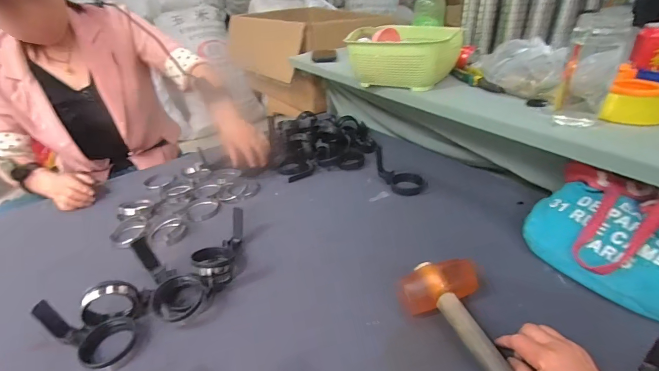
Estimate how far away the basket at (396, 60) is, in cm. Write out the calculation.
Edge pixels: (343, 40), (462, 45)
Physical size ≈ 27.6 cm
Size in the image = √((462 − 343)² + (45 − 40)²) = 119 px
Focal length ≈ 350 px
Distance = focal length × physical size ÷ size in the image = 350 × 27.6 ÷ 119 = 81.2 cm
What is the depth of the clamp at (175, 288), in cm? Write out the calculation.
Edge pixels: (130, 245), (209, 300)
Physical size ≈ 14.2 cm
Size in the image = √((209 − 130)² + (300 − 245)²) = 96 px
Distance = focal length × physical size ÷ size in the image = 350 × 14.2 ÷ 96 = 51.8 cm
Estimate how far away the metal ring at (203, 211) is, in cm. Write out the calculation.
Edge pixels: (185, 213), (220, 206)
Physical size ≈ 7.7 cm
Size in the image = √((220 − 185)² + (213 − 206)²) = 36 px
Distance = focal length × physical size ÷ size in the image = 350 × 7.7 ÷ 36 = 74.9 cm
